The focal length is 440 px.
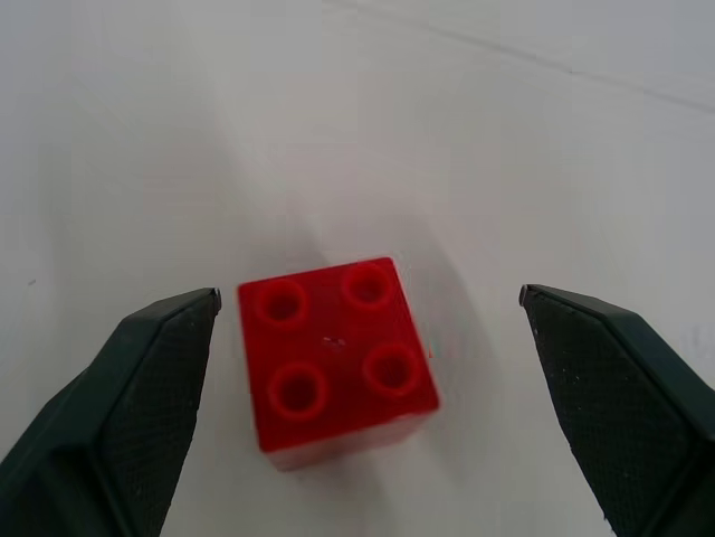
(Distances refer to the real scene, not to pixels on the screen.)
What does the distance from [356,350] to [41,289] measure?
3.93 inches

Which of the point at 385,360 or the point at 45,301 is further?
the point at 45,301

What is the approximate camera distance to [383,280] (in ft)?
0.321

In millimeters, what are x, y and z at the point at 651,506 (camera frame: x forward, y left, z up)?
(61, -42, -34)

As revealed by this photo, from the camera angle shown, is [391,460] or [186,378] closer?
[186,378]

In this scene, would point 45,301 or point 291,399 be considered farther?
point 45,301

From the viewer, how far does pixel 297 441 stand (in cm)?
8.2

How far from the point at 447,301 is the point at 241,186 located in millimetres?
77

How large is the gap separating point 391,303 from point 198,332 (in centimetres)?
4.0

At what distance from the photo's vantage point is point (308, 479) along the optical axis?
10.5 cm

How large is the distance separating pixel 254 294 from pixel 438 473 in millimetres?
62

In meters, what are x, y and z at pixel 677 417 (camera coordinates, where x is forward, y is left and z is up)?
(0.057, -0.043, -0.020)

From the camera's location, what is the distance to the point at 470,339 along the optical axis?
4.75 inches

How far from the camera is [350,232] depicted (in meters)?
0.141

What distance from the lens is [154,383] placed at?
0.068 m

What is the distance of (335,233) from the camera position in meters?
0.140

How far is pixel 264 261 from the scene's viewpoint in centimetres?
13.4

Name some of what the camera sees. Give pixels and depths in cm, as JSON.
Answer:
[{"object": "red brick", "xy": [335, 364], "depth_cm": 8.8}]
